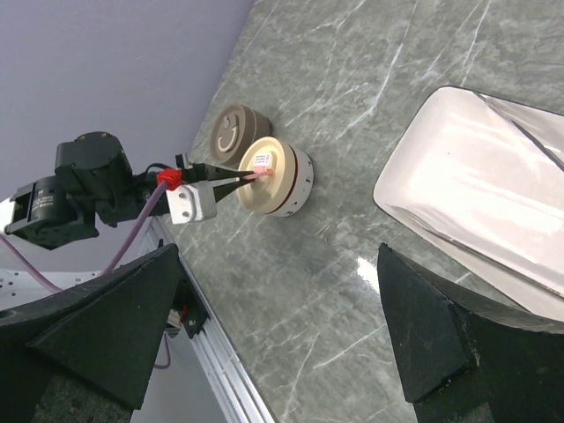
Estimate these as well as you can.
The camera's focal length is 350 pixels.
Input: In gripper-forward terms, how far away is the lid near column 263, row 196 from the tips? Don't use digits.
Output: twenty-six centimetres
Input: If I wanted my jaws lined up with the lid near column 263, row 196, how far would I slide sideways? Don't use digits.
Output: left: three centimetres
